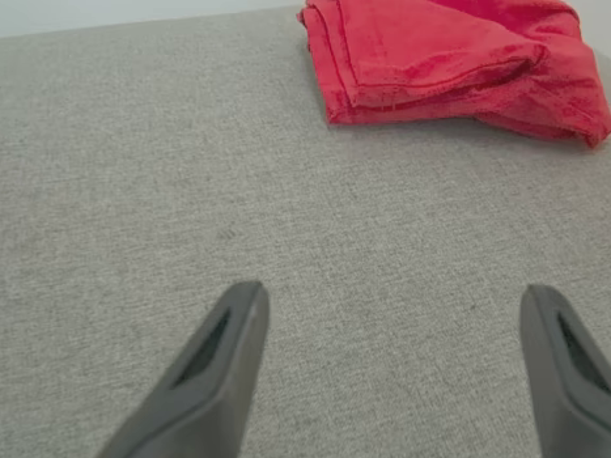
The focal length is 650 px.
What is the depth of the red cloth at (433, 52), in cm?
31.9
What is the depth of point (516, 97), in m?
0.300
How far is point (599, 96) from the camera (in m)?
0.313
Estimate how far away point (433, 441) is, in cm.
19.8
